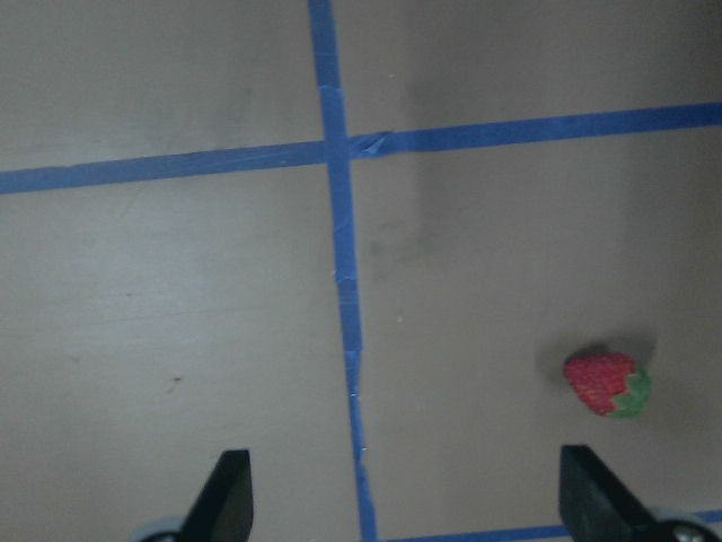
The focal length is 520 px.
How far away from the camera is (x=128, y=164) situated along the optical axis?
0.23 meters

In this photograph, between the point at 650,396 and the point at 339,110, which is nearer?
the point at 339,110

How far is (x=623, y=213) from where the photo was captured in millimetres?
243

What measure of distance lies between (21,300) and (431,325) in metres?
0.20

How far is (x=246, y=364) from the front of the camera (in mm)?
269

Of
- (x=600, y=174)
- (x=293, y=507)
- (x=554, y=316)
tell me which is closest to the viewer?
(x=600, y=174)

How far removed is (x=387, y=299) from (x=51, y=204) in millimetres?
160

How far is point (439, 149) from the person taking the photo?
23.0cm

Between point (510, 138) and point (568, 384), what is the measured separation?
0.441 ft

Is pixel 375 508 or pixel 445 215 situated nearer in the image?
pixel 445 215

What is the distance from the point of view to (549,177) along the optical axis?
0.24m

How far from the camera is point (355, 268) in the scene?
0.25 metres

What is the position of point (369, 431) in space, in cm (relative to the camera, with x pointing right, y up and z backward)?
(0.4, -8.7, -28.6)

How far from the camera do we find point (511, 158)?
23.2cm

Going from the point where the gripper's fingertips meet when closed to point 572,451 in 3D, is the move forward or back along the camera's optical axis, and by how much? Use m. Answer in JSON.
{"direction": "back", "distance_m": 0.022}

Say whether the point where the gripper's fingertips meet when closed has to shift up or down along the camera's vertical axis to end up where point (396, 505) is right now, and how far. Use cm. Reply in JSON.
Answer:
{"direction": "down", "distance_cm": 7.8}

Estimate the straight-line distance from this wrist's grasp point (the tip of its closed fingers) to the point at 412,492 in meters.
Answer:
0.16

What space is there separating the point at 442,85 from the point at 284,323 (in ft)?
0.44

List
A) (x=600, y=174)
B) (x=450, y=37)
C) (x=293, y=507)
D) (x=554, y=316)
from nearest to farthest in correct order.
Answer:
(x=450, y=37) → (x=600, y=174) → (x=554, y=316) → (x=293, y=507)

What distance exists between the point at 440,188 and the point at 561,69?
0.07 meters

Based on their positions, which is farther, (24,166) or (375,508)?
(375,508)

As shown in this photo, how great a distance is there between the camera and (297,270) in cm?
25.0

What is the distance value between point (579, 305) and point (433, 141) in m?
0.11

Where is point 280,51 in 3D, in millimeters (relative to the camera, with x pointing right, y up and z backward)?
(-34, 91, -215)

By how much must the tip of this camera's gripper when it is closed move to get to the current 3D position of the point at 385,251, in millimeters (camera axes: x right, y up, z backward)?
(-1, 68, -87)

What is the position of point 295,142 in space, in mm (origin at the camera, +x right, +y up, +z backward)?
(-29, 57, -228)

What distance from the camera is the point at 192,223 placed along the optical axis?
240 millimetres
